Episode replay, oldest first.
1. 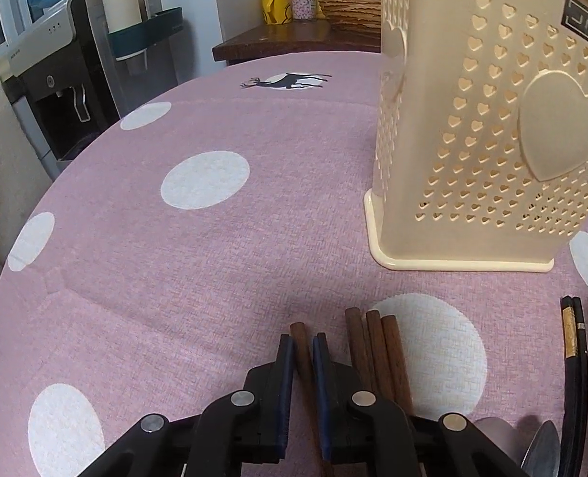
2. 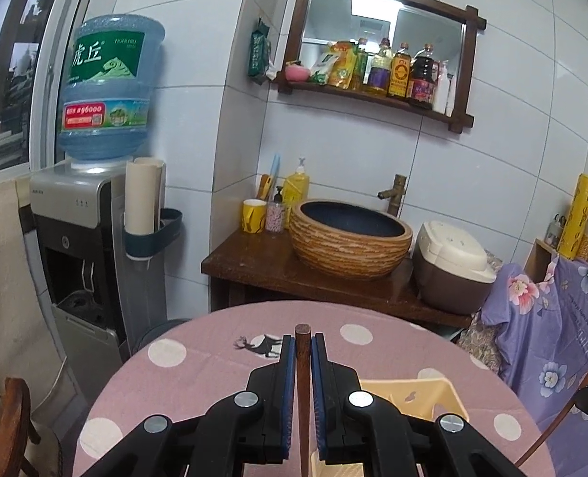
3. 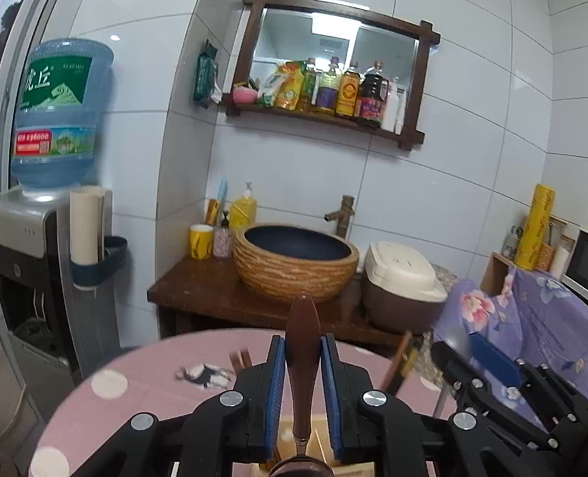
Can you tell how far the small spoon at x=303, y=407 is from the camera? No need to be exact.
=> 117mm
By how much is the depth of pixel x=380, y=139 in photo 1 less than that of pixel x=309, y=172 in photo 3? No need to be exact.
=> 961mm
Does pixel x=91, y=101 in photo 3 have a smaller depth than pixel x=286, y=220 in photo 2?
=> yep
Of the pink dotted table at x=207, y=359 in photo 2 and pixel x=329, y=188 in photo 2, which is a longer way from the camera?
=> pixel x=329, y=188 in photo 2
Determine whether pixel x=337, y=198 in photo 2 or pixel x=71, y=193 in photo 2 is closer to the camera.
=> pixel x=71, y=193 in photo 2
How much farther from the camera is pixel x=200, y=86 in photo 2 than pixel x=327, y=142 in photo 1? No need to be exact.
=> 470mm
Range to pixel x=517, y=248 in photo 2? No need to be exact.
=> 1056mm
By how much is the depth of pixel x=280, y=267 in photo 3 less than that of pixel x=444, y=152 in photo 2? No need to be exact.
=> 269mm
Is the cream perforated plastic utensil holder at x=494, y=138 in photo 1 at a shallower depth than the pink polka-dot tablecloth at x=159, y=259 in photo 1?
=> yep
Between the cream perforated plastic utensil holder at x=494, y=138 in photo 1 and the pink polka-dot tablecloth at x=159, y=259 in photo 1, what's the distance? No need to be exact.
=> 181mm
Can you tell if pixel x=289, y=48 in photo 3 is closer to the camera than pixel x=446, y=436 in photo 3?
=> nope
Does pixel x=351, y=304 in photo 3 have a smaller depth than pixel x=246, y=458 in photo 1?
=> nope
